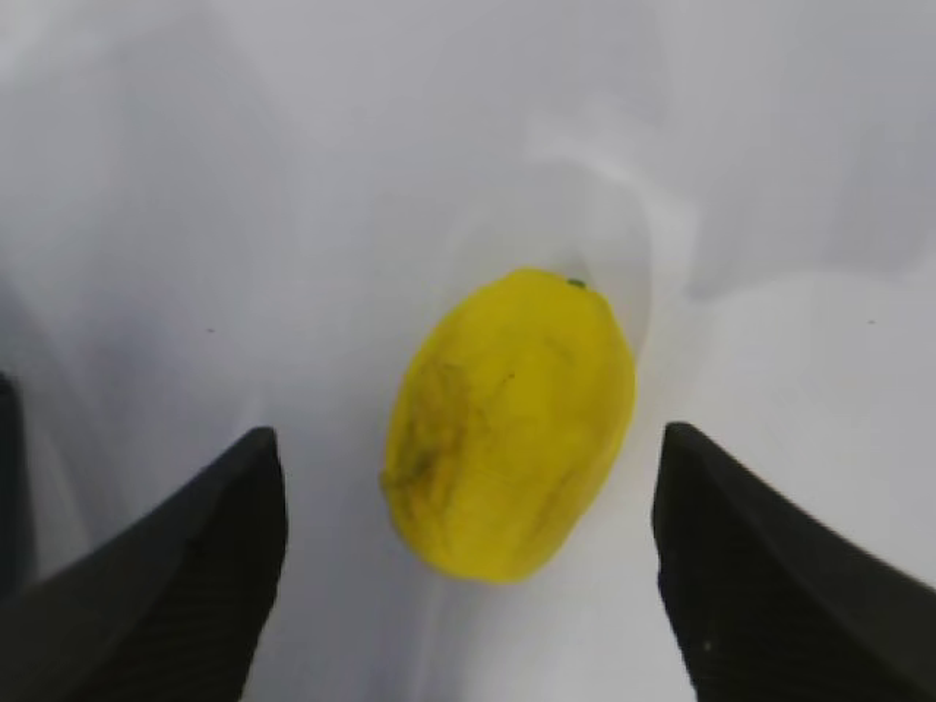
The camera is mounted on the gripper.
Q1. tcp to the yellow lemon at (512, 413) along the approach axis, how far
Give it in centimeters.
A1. 1.7 centimeters.

